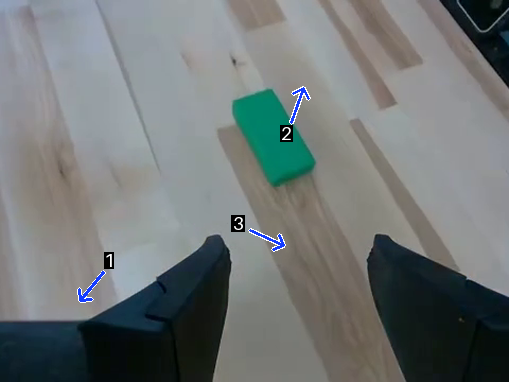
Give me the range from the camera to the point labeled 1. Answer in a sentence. Judging by eye, the point labeled 1 is 184 millimetres from the camera.
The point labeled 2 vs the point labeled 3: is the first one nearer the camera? no
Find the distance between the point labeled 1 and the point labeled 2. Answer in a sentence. The distance separating the point labeled 1 and the point labeled 2 is roughly 194 millimetres.
